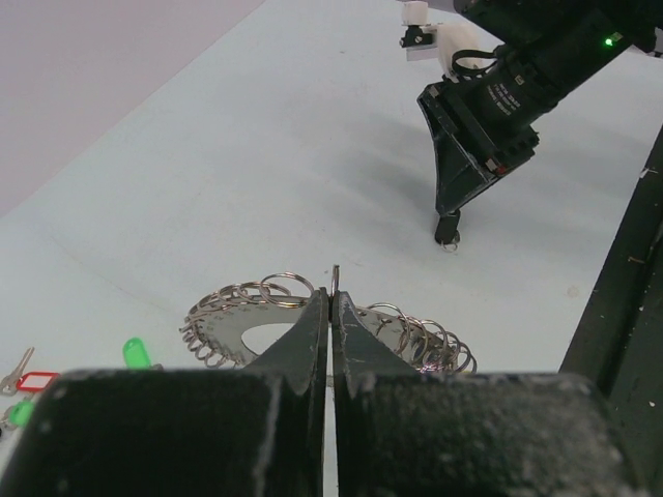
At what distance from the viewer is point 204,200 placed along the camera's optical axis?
0.538 m

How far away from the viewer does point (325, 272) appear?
1.491ft

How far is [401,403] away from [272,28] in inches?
32.11

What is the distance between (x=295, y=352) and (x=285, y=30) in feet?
2.480

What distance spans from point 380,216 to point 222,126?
29.5 centimetres

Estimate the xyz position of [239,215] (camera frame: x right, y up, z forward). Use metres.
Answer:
(-0.121, 0.046, 0.515)

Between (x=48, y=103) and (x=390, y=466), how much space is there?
2.285 ft

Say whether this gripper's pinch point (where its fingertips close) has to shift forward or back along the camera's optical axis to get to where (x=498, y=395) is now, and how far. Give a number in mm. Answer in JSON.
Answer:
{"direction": "back", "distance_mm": 116}

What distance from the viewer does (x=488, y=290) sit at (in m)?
0.418

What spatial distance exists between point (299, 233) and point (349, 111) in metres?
0.216

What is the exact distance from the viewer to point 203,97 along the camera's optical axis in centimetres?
65.0

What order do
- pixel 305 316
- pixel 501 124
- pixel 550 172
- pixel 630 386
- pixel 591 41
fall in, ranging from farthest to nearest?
pixel 550 172, pixel 630 386, pixel 501 124, pixel 591 41, pixel 305 316

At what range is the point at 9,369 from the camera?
44.8 centimetres

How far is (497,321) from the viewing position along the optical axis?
1.311ft

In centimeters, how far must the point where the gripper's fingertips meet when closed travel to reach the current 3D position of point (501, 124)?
25.1

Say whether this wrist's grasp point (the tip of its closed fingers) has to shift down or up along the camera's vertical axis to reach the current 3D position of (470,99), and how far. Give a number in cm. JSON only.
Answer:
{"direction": "up", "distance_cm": 14.2}

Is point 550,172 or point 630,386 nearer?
point 630,386

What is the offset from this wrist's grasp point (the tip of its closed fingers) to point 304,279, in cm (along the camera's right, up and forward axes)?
(-3.3, -1.3, 29.9)

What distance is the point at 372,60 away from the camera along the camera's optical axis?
639 millimetres

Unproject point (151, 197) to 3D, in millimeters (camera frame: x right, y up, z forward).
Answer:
(-253, 75, 555)

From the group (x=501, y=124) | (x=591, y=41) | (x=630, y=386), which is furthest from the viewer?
(x=630, y=386)

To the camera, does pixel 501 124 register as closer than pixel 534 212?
Yes

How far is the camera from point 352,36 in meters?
0.678

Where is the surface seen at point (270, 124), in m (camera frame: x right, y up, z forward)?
(-0.095, 0.187, 0.595)

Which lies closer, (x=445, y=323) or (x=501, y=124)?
(x=501, y=124)

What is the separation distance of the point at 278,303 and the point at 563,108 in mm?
527

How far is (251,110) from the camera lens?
2.026 feet
